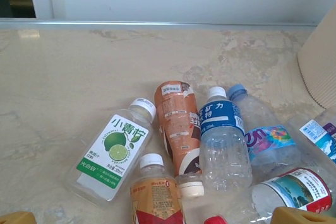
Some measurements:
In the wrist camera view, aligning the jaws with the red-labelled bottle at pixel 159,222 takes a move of 10 millimetres right and 123 millimetres down.
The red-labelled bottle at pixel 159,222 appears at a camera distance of 250 millimetres.
